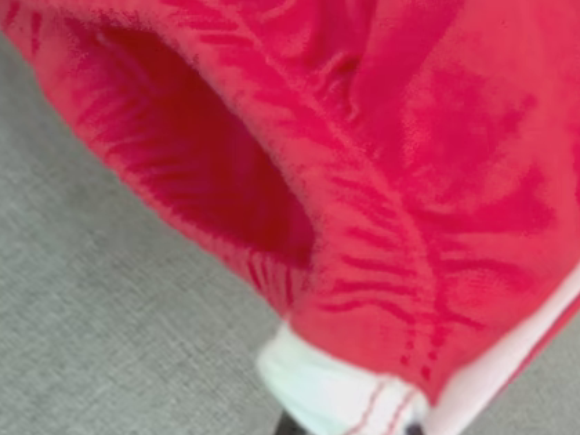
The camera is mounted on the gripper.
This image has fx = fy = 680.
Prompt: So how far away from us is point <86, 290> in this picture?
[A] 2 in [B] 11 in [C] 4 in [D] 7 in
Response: [D]

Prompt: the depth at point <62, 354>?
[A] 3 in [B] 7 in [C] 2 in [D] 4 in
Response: [B]

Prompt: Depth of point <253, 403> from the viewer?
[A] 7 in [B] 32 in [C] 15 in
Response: [A]

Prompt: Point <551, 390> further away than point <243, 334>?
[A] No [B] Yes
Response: [B]

